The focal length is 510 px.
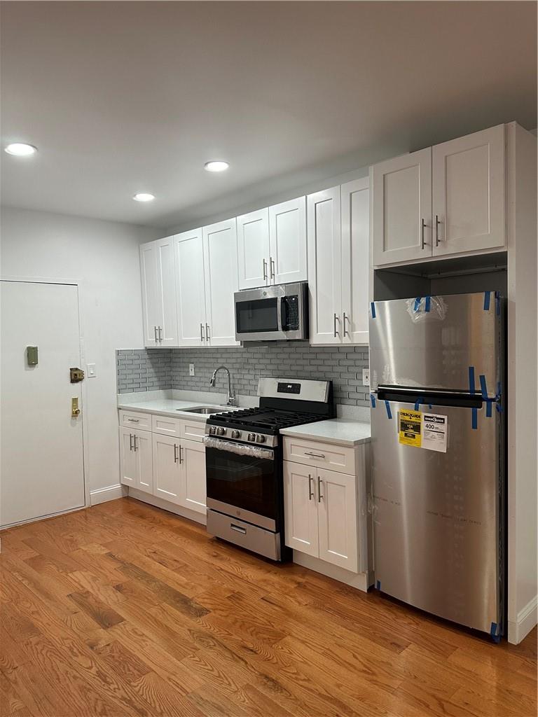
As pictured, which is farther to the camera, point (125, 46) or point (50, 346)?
point (50, 346)

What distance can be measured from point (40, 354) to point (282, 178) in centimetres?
251

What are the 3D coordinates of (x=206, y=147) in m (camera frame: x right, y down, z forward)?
(-0.37, -1.26, 3.07)

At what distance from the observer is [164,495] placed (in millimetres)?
4375

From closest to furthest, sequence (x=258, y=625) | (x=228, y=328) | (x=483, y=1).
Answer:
1. (x=483, y=1)
2. (x=258, y=625)
3. (x=228, y=328)

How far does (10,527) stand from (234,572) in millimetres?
2115

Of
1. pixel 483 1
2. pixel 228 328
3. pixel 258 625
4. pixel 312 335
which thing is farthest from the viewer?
pixel 228 328

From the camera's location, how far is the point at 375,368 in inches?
112

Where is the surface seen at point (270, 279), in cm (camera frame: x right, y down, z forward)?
(1, -57, 373)

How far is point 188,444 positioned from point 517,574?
8.17ft

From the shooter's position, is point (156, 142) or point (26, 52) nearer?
point (26, 52)

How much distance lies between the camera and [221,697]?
2.15m

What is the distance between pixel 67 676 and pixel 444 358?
7.47ft

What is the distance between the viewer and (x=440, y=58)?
2.12m

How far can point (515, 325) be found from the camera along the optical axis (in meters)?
2.39

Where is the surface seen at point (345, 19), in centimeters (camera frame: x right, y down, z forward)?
(28, -123, 186)

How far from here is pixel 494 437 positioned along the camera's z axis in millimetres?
2377

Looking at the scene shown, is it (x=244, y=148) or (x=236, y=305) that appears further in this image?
(x=236, y=305)

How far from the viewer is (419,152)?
2.68 metres

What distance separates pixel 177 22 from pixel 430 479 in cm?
228

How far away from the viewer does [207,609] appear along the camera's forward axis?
284 cm

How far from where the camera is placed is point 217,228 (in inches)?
164

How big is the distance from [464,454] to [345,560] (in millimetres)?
1003
